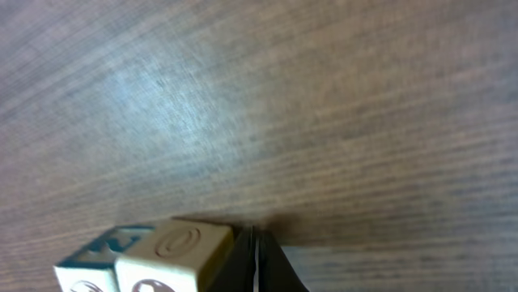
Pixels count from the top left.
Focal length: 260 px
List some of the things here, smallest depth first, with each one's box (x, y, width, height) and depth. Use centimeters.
1. white letter block: [116, 220, 117, 72]; 8.5 cm
2. white letter block: [54, 225, 100, 67]; 9.2 cm

